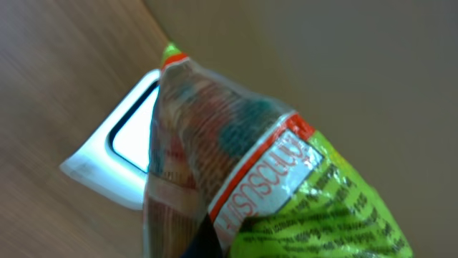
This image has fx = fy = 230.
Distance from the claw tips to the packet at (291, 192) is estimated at 42 mm.
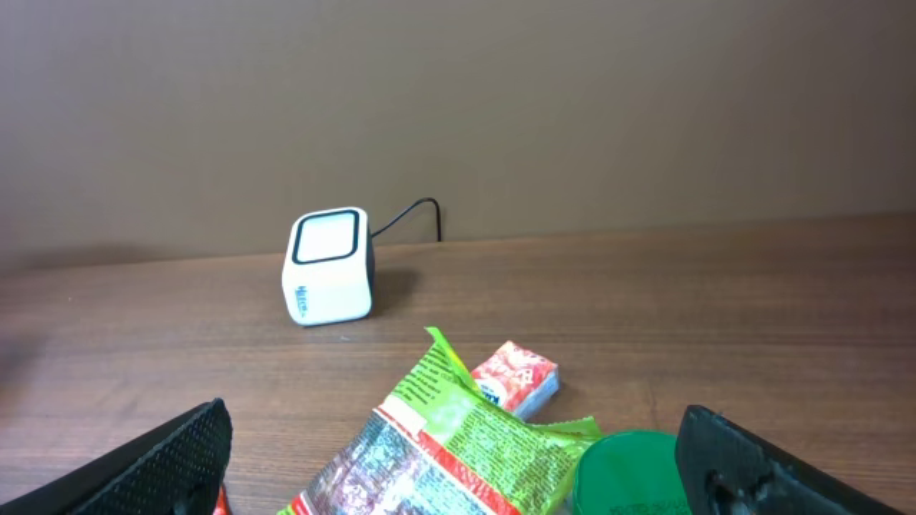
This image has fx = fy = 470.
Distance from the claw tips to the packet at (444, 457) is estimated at 178 mm.
